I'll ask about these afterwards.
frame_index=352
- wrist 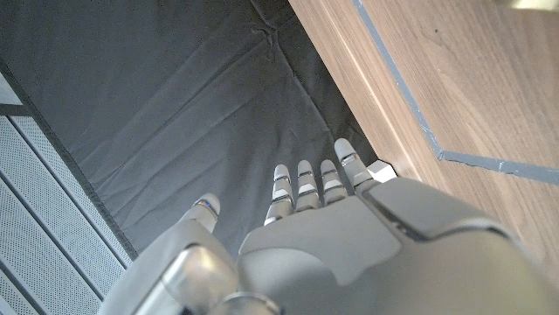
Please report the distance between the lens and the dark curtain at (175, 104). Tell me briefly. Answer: It's 57.7 centimetres away.
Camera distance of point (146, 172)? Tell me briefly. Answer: Close to 61.1 centimetres.
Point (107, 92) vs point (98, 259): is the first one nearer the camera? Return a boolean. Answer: true
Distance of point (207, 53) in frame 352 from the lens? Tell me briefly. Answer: 55.5 centimetres or so.
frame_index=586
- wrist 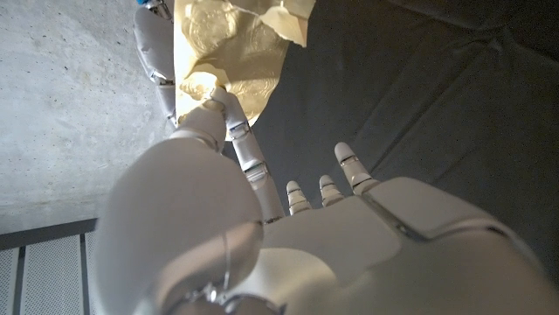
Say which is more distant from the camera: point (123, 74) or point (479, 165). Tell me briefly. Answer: Point (123, 74) is farther.
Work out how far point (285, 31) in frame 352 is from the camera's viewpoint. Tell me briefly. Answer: I'd say 55.5 centimetres.
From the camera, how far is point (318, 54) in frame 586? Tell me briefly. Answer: About 58.2 centimetres from the camera.
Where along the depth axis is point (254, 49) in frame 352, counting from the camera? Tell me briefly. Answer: I'd estimate 55.6 centimetres.
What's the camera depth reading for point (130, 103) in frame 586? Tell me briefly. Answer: 88.9 centimetres.
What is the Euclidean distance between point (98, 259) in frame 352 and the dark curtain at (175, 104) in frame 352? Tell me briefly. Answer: That's roughly 113.3 centimetres.
